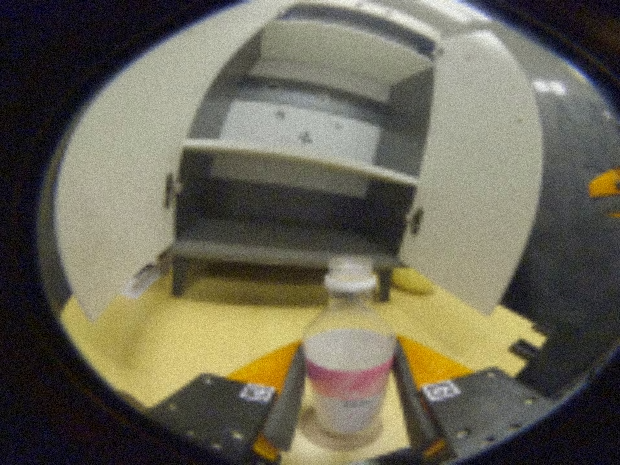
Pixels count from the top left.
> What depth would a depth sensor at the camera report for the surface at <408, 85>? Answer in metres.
0.431
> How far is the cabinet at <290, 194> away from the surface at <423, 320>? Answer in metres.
0.505
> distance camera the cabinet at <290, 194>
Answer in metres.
0.580
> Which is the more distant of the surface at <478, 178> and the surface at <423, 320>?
surface at <423, 320>
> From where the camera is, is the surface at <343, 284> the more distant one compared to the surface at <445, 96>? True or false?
false
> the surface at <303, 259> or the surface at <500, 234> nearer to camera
surface at <500, 234>
